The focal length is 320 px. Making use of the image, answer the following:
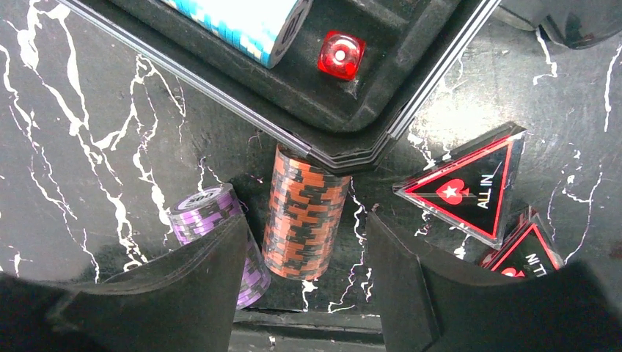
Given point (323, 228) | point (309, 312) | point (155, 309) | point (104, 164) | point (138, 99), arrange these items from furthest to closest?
point (309, 312)
point (104, 164)
point (138, 99)
point (323, 228)
point (155, 309)

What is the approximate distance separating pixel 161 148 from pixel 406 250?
0.537 feet

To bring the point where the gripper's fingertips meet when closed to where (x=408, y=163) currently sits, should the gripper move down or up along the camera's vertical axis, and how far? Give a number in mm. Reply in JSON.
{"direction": "up", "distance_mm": 28}

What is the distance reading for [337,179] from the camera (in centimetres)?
15.0

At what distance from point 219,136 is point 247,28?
8.0 centimetres

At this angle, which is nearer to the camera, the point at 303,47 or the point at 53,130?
the point at 303,47

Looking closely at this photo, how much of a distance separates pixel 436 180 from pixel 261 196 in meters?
0.103

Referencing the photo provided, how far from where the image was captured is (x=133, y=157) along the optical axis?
202 millimetres

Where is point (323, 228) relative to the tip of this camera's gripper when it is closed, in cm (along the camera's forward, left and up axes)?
(1.0, -0.8, -0.6)

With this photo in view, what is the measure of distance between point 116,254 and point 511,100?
0.903ft

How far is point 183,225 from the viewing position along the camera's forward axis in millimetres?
167

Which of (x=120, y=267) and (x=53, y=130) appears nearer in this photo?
(x=53, y=130)

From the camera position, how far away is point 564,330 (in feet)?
0.127

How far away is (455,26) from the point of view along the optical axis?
0.108 metres

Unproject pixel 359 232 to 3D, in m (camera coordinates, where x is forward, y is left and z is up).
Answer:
(0.198, -0.030, -0.033)

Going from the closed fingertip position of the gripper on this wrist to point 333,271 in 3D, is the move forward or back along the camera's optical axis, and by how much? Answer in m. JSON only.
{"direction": "forward", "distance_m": 0.063}

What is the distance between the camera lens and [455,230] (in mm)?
189

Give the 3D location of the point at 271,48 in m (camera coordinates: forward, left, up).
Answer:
(0.121, 0.016, 0.050)

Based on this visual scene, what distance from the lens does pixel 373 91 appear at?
13.1 cm

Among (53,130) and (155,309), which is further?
(53,130)

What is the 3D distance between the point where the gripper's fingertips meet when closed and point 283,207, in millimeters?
14

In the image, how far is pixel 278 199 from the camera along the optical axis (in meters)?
0.157

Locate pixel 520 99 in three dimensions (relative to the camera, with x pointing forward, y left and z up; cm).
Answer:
(15.7, -10.4, 4.0)

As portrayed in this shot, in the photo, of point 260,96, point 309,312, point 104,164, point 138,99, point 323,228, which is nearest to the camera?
point 260,96

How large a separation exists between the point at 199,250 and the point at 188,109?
113 mm

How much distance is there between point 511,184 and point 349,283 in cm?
11.5

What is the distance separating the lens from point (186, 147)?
0.635 feet
